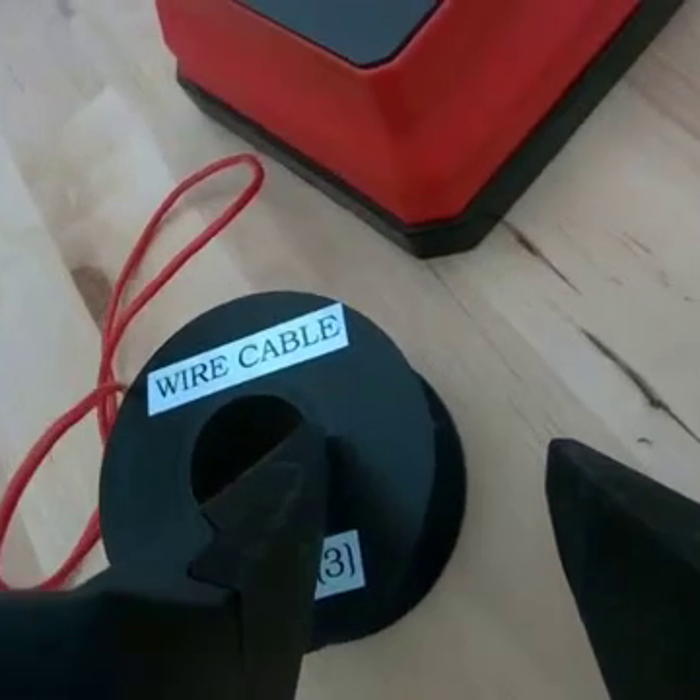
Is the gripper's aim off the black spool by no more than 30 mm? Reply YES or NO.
YES
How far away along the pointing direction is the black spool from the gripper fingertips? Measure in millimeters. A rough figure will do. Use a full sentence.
Along the gripper's pointing direction, the black spool lies ahead of the fingertips by 7 mm.
